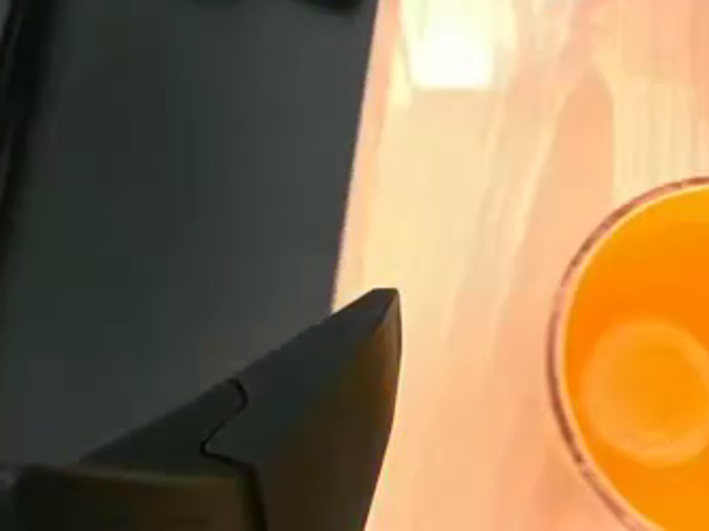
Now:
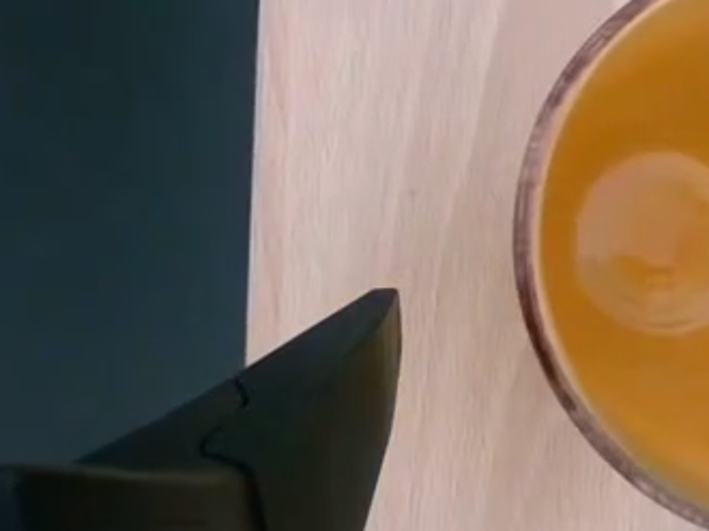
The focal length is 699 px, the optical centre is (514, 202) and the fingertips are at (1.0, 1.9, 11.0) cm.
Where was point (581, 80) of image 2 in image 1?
[592, 252]
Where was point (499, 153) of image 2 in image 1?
[527, 311]
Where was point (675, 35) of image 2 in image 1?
[654, 231]
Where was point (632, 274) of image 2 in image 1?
[633, 415]
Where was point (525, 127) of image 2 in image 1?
[550, 285]
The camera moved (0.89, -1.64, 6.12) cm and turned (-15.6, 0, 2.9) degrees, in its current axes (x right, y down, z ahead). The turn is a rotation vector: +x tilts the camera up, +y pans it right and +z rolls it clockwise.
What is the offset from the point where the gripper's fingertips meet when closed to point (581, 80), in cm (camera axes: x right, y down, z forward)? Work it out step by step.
In image 1: (592, 252)
Lens distortion: small
Without the rotation = (592, 252) rotated by (15.6, 0, -2.9) degrees = (591, 56)
Parallax in y = 56 − 80 = -24 px
Pixels from centre = 56 − 202 = -146 px
Depth = (focal length × move down − pixels from centre × move ahead) ÷ parallax = (699 × (-1.64) − (-146) × 6.12) ÷ (-24) = (-1146.36 − (-893.52)) ÷ (-24) = -252.84 ÷ (-24) = 10.5 cm
Right of the camera = (x − centre x) × depth ÷ focal length = (581 − 514) × 10.5 ÷ 699 = 1.0 cm
Down from the camera = (y − centre y) × depth ÷ focal length = (80 − 202) × 10.5 ÷ 699 = -1.8 cm
From the fingertips = (right, down, depth) − fingertips = (1.0, -1.8, 10.5) − (1.0, 1.9, 11.0) = (0.0, -3.7, -0.5) cm
Would closing now pinch that exact spot? no
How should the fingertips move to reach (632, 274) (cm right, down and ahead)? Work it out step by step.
In image 1: (633, 415)
Lens distortion: small
Without the rotation = (633, 415) rotated by (15.6, 0, -2.9) degrees = (633, 213)
Parallax in y = 213 − 274 = -61 px
Pixels from centre = 213 − 202 = 11 px
Depth = (focal length × move down − pixels from centre × move ahead) ÷ parallax = (699 × (-1.64) − 11 × 6.12) ÷ (-61) = (-1146.36 − 67.32) ÷ (-61) = -1213.68 ÷ (-61) = 19.9 cm
Right of the camera = (x − centre x) × depth ÷ focal length = (632 − 514) × 19.9 ÷ 699 = 3.4 cm
Down from the camera = (y − centre y) × depth ÷ focal length = (274 − 202) × 19.9 ÷ 699 = 2.0 cm
From the fingertips = (right, down, depth) − fingertips = (3.4, 2.0, 19.9) − (1.0, 1.9, 11.0) = (2.4, 0.1, 8.9) cm
Would closing now pinch that exact spot? no
